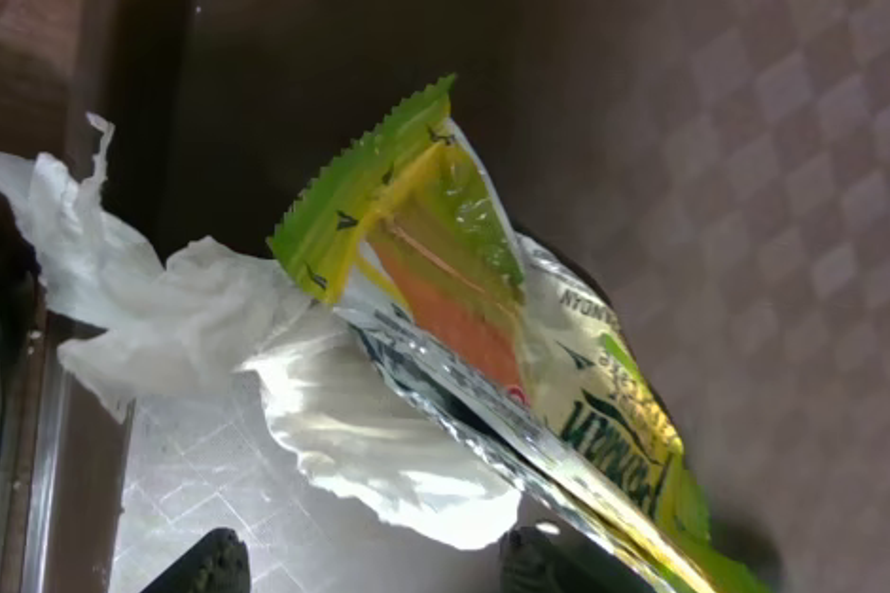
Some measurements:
Gripper-view vertical move to the green-and-yellow wrapper @ (x=487, y=328): up
the green-and-yellow wrapper @ (x=487, y=328) left or right of hand: right
the white tissue @ (x=205, y=319) vertical displacement from end effector boresight, wrist camera (centimeters; use signs: + is up): 3.1
the green-and-yellow wrapper @ (x=487, y=328) forward offset from the jaw tips along the tool axis (centimeters): 2.8
